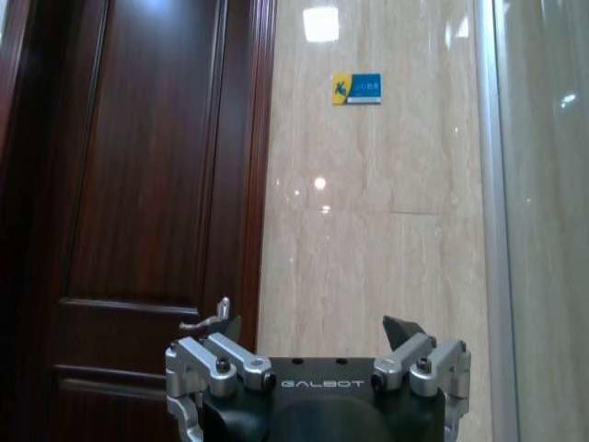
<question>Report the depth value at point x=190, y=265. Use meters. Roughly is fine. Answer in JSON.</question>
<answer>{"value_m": 0.85}</answer>
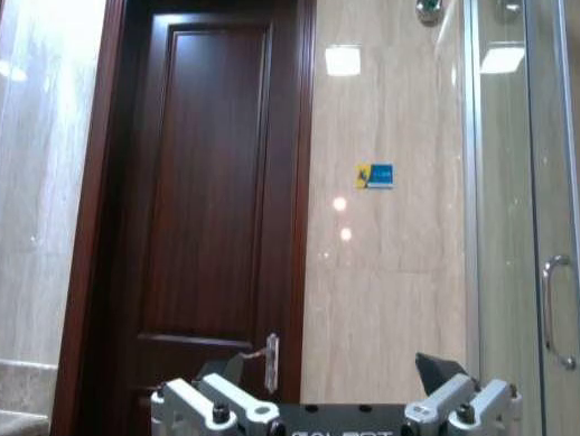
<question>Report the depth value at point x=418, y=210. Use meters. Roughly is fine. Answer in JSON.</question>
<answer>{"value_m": 1.18}</answer>
